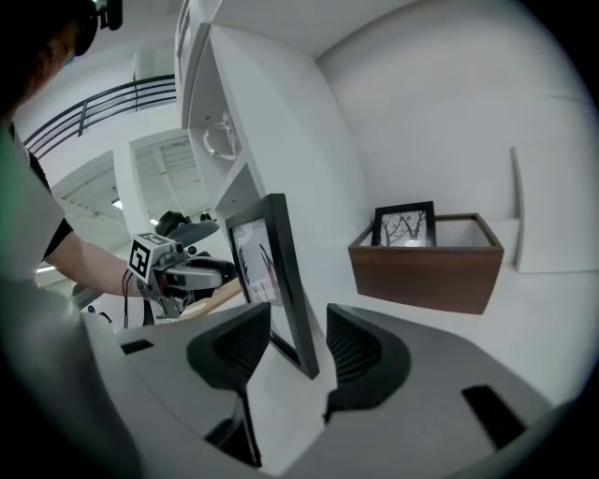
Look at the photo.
What's the as-the-crow-flies distance from point <286, 266> to point <242, 179>? I need it in millimetres.

146 mm

Pick the nearer of point <186, 186> and point <305, 226>.

point <305, 226>

What's the z-distance of point <242, 179> from the camera? I need it in millimetres.

184 mm

Is point <377, 176> nearer than 140 mm to the camera or not?

no

Guess how far point <286, 266> is from the lens. I need it in millimetres.

108 mm

Tell which is farther away: point <309, 269> or point <211, 202>.

point <211, 202>

